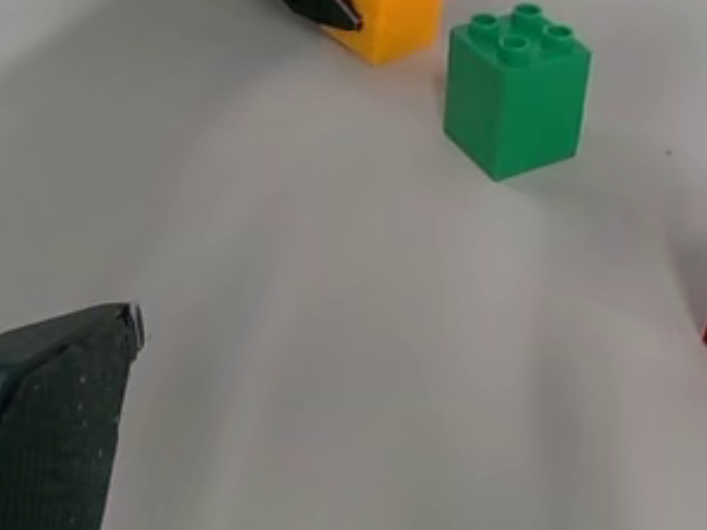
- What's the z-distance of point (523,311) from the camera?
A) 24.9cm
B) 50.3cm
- A
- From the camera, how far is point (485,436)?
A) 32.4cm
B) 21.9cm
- B
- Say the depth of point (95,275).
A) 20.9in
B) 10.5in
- B
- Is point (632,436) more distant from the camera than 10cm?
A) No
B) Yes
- B
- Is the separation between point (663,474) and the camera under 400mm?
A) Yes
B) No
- A
